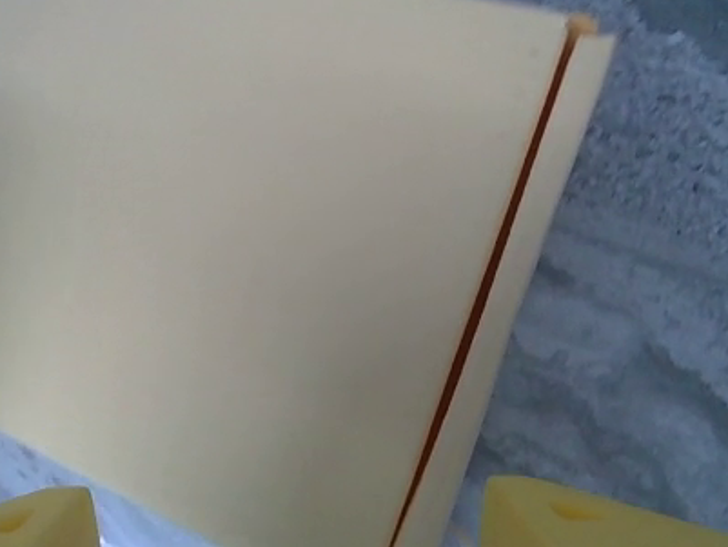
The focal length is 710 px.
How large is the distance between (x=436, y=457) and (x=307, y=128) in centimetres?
5.9

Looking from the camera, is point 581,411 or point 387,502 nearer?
point 387,502

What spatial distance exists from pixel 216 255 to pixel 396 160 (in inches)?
1.40

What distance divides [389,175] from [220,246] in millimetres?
32

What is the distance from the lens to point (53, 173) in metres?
0.134

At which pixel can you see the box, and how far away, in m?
[187,282], 0.125 m

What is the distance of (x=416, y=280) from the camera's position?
0.381 ft

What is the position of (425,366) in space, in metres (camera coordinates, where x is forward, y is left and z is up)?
(0.114, -0.009, -0.014)

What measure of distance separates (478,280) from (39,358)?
0.083m

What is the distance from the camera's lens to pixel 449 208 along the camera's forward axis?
11.6 cm

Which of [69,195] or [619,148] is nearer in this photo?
[69,195]

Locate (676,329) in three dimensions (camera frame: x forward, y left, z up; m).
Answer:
(0.147, -0.061, -0.011)

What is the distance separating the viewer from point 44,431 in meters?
0.128

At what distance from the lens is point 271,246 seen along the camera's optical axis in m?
0.122

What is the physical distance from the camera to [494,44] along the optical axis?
11.8cm

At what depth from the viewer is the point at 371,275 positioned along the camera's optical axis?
0.386ft

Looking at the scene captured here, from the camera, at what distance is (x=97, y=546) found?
0.094 metres

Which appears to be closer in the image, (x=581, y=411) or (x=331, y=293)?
(x=331, y=293)
